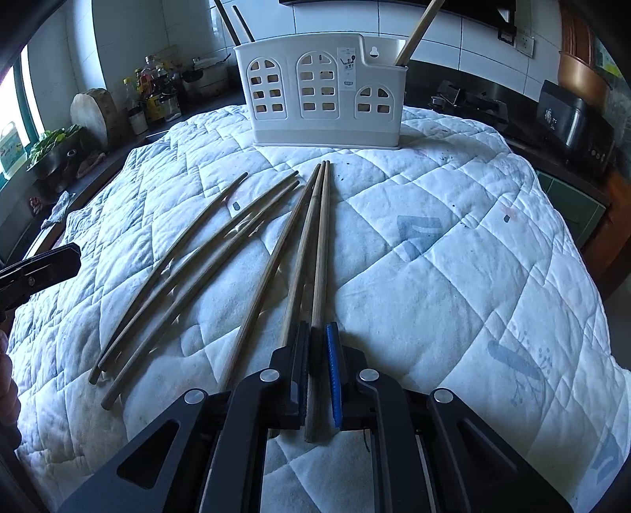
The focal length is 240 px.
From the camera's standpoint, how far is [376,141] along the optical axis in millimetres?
255

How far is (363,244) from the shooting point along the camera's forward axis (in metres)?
0.166

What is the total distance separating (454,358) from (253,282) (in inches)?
5.08

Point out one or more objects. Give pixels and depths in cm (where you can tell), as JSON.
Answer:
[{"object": "dark appliance", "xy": [576, 126]}, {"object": "white utensil holder", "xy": [323, 90], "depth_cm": 21.4}]

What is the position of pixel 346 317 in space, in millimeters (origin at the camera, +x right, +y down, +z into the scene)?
(18, 27, 134)

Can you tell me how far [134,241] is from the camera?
0.624 ft

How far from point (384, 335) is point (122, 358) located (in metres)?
0.172

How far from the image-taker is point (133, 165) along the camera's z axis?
13.20 inches

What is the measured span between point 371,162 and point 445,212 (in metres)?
0.099

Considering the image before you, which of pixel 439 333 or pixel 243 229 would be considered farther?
pixel 243 229

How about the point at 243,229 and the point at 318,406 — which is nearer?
the point at 318,406

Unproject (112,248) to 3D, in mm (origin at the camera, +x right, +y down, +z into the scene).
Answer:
(-211, -21, 189)

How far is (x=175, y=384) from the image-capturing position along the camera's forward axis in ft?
0.364

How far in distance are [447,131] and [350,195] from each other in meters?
0.266

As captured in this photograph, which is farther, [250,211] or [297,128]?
[297,128]

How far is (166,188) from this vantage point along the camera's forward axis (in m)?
0.246

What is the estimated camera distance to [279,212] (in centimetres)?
19.3

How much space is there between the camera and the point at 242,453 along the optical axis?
4.3 centimetres
